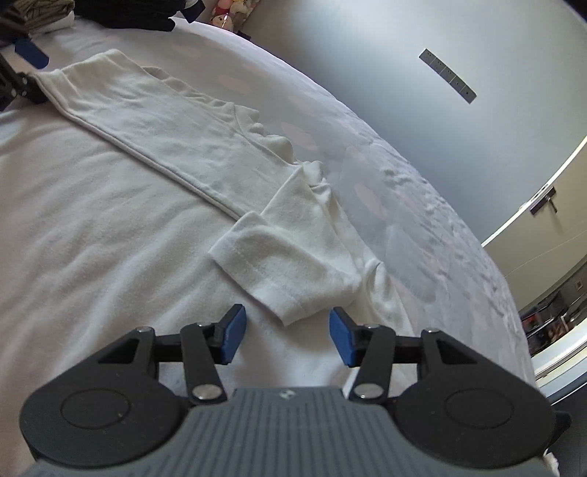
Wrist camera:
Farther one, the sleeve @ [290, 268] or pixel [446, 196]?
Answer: Pixel [446, 196]
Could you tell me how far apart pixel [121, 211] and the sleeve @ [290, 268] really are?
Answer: Roughly 12.1 cm
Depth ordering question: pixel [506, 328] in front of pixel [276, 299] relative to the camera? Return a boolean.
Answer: False
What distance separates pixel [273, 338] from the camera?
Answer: Roughly 17.0 cm
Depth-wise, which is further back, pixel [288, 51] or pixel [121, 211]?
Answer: Pixel [288, 51]
